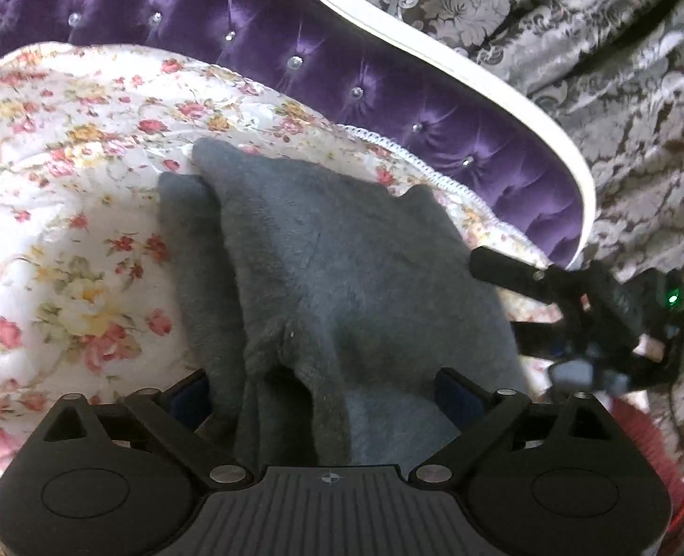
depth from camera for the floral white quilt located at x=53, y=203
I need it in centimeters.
It's 13.3 centimeters away.
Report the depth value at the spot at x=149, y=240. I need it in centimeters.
Looks like 15.7 centimeters.
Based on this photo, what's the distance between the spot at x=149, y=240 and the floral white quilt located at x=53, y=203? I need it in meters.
The distance is about 0.062 meters.
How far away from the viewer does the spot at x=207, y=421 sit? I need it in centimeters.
About 10.8 centimeters from the camera.
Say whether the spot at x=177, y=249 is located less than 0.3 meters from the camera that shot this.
yes
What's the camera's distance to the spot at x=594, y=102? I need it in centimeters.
The camera is 44.4 centimeters from the spot at x=594, y=102.
